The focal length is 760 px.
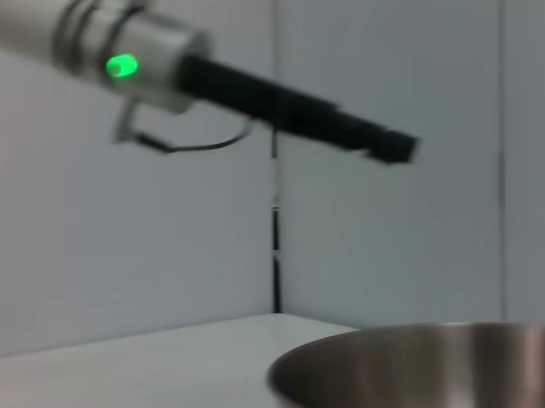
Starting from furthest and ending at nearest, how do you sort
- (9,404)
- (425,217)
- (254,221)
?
(254,221) > (425,217) > (9,404)

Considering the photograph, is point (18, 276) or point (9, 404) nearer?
point (9, 404)

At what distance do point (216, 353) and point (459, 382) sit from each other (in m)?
0.43

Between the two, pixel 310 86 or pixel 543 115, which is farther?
pixel 310 86

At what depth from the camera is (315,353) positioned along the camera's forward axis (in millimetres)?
434

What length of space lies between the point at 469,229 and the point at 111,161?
17.08 inches

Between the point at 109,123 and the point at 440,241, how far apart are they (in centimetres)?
41.8

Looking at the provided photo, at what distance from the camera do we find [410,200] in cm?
85.4

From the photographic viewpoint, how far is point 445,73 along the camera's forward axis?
31.60 inches

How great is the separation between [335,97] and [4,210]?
1.347 ft

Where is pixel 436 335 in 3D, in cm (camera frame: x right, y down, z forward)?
(10.0, 8.0, 46.0)

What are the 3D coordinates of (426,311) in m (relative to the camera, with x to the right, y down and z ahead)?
(0.170, 0.119, 0.837)

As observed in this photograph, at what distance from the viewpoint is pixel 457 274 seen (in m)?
0.80

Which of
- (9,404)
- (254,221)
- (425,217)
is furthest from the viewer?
(254,221)

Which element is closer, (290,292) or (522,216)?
(522,216)

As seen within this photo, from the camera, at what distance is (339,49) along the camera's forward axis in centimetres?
95.0

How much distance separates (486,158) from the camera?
0.76m

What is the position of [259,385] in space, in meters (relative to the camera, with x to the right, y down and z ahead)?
(-0.011, 0.164, 0.695)

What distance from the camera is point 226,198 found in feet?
3.38

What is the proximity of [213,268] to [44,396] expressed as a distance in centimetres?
36.0

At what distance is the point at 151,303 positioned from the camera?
3.188ft

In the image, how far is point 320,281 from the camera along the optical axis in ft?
3.28

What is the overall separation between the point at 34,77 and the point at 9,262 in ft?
0.68
